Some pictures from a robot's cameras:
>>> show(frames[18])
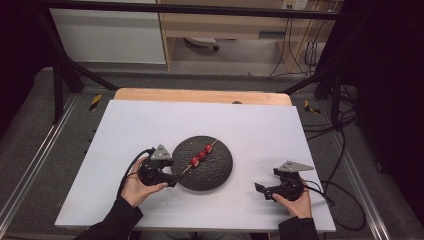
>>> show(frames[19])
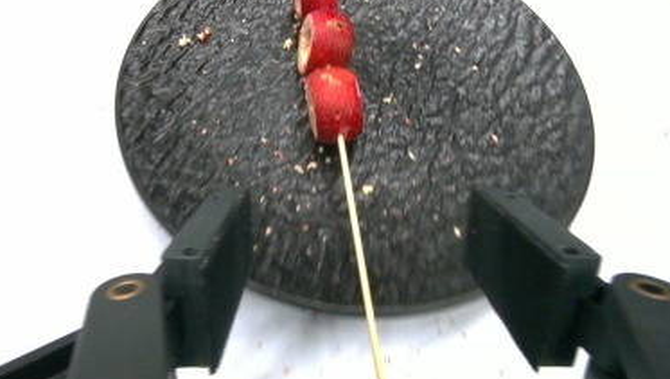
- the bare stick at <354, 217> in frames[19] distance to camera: 149 mm
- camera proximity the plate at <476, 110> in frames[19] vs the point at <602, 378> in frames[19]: the point at <602, 378> in frames[19]
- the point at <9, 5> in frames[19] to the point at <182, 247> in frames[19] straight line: 226 mm
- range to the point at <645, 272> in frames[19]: 170 mm
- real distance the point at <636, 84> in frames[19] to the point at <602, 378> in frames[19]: 216 mm
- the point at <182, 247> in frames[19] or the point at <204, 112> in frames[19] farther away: the point at <204, 112> in frames[19]
